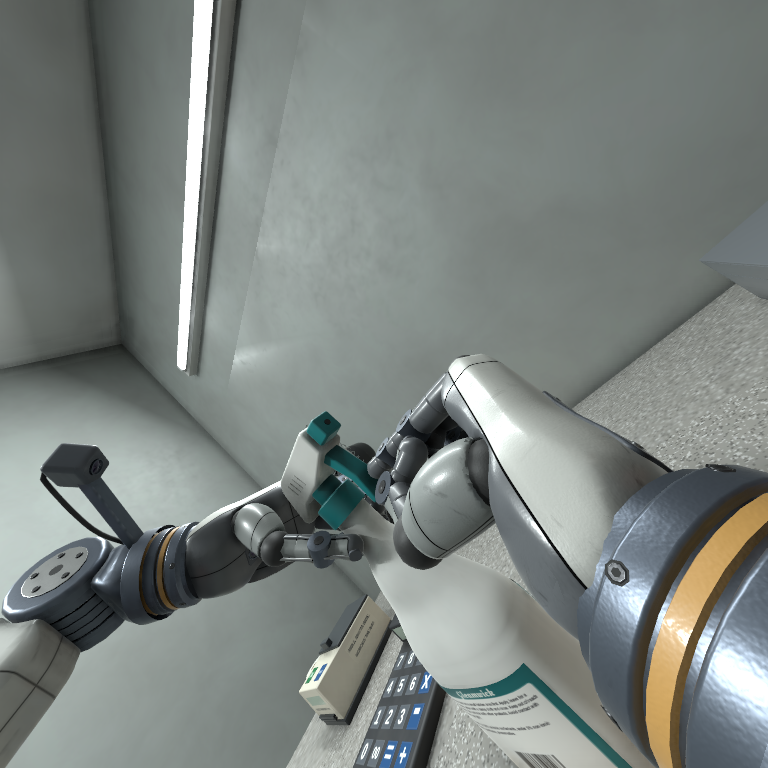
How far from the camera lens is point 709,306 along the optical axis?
0.429 metres

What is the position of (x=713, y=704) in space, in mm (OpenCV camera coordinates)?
(43, 42, 38)

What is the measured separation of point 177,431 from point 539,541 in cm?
164.9

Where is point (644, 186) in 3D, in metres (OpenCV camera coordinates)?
(0.382, -0.289, 0.428)

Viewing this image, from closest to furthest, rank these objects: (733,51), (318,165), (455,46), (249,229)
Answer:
1. (733,51)
2. (455,46)
3. (318,165)
4. (249,229)

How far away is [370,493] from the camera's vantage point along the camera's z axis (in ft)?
0.624

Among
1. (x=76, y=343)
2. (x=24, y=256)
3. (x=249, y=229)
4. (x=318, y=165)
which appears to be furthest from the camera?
(x=76, y=343)

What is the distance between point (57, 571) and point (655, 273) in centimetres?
76.6

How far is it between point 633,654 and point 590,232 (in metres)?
0.596

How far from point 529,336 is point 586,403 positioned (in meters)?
0.161

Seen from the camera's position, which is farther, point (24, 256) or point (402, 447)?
point (24, 256)

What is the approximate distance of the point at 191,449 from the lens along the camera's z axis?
1337 mm

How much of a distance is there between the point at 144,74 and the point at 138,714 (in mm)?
1760

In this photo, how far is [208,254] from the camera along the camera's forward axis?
3.094 ft

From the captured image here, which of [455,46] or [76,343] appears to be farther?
[76,343]

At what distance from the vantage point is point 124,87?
86.4cm

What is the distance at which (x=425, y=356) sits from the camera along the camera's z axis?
702mm

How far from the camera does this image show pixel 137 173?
97.7cm

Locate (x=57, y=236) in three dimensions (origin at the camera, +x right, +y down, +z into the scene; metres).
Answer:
(-1.208, -0.546, 1.080)

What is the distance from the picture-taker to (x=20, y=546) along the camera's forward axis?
90.7 cm

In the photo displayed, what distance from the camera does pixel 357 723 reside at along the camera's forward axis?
0.421 meters

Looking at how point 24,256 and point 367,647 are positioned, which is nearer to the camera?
point 367,647

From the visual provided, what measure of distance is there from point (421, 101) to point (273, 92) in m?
0.366
